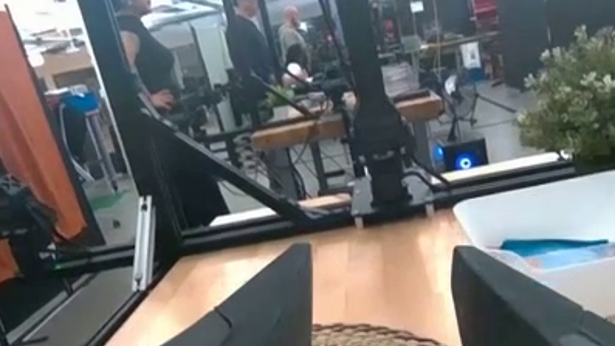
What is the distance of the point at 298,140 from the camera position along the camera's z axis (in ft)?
6.69

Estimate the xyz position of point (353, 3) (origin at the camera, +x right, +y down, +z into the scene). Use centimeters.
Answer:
(6.2, -22.1, 65.9)

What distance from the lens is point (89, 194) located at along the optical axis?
3735 millimetres

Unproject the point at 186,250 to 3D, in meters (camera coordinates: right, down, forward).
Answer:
(-0.191, 0.125, 0.815)

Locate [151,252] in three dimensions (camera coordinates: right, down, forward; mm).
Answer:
(-230, 118, 759)

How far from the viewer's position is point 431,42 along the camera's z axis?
465.8 centimetres

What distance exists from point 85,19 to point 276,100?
5.187 ft

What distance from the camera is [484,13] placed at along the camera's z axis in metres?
4.51

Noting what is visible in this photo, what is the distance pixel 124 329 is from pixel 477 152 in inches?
96.61

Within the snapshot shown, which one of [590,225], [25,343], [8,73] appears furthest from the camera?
[8,73]

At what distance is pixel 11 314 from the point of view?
2.75 meters

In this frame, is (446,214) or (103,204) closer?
(446,214)

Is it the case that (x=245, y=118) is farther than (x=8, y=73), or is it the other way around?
(x=8, y=73)

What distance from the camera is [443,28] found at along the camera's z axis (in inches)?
181.38

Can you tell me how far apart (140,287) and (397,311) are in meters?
0.40

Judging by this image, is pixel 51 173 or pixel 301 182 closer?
pixel 301 182

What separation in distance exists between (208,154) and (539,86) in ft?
1.57

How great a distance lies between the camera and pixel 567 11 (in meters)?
4.35

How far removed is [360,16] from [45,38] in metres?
3.81

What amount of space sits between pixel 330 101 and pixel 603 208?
1791 millimetres

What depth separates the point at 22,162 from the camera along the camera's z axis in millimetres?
2972

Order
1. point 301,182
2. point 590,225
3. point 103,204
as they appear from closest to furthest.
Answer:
1. point 590,225
2. point 301,182
3. point 103,204

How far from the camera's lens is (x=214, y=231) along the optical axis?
83.7cm
